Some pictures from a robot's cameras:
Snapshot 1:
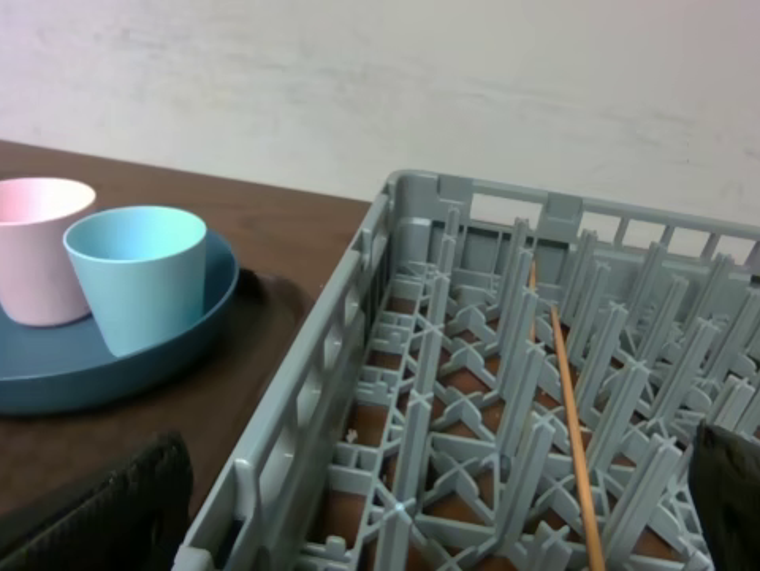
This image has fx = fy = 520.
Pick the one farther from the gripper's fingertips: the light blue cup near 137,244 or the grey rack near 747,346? the grey rack
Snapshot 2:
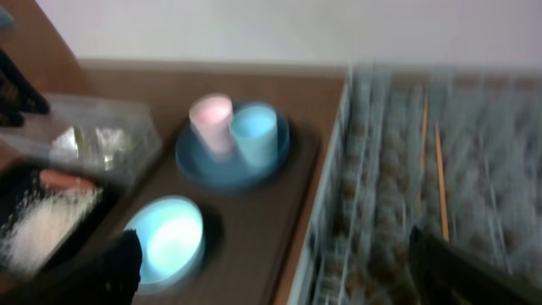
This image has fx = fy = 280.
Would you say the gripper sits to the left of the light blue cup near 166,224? no
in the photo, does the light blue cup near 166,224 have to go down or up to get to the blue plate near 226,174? up
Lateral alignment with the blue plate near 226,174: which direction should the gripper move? left
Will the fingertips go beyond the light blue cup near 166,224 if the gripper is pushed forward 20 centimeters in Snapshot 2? no
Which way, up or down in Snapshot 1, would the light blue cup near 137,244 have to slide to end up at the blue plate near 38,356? down
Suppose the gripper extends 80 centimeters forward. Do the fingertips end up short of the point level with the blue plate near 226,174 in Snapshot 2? no
